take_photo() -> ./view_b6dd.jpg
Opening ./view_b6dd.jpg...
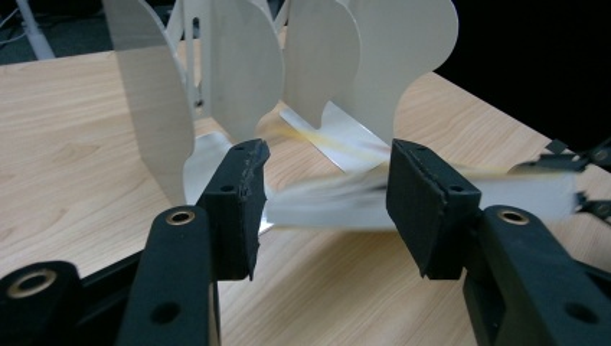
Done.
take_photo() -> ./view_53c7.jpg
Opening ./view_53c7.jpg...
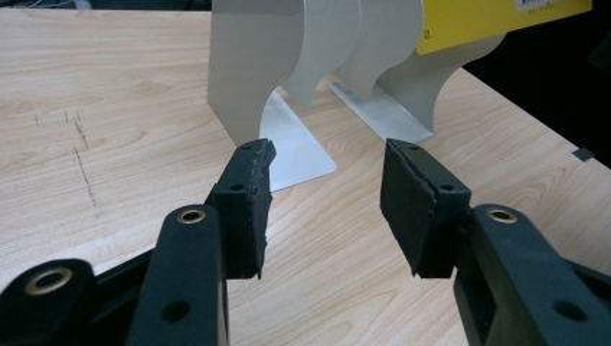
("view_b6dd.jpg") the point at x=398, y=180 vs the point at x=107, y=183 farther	The point at x=107, y=183.
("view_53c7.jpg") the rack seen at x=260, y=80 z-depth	0.229 m.
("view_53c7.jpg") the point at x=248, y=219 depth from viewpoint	0.081 m.
